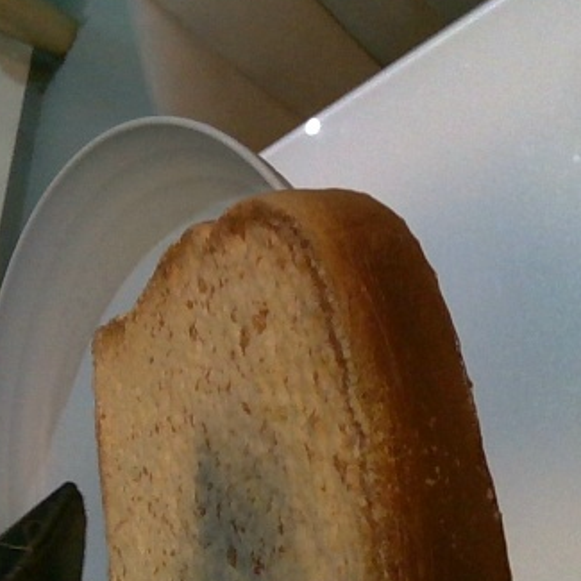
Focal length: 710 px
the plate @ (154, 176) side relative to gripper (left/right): left
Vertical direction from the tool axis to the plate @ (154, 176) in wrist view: up
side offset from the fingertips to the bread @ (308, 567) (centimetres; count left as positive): +0.6
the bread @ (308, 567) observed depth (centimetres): 8.9
